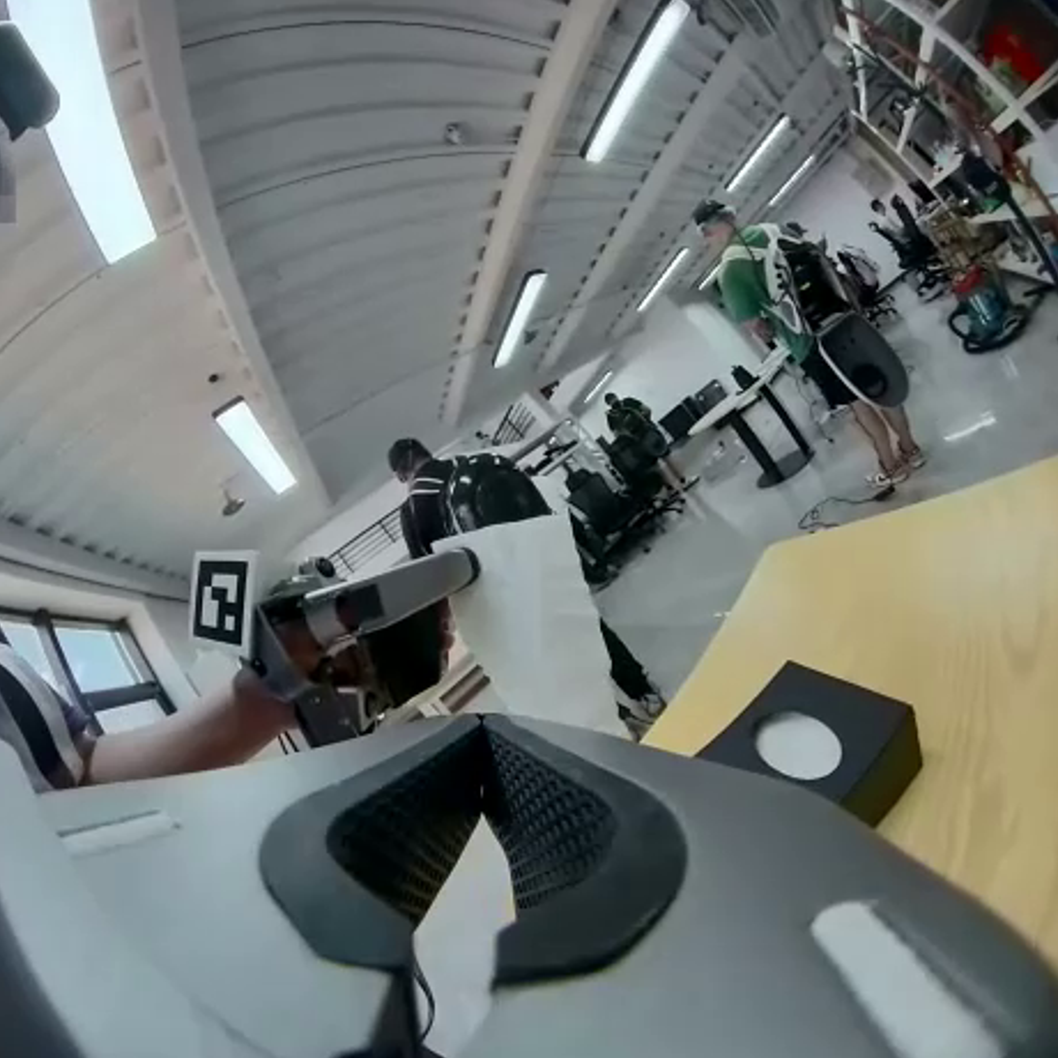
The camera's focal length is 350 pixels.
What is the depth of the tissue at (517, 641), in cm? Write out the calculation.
True span: about 8.3 cm
Edge pixels: (472, 652), (599, 622)
Span in pixels = sqrt((599 - 472)^2 + (652 - 622)^2) = 130 px
Depth = focal length * true span / span in pixels = 350 * 8.3 / 130 = 22.3 cm
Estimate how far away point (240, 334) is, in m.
1.366
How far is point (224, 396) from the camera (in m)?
1.788
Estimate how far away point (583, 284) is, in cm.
347.4
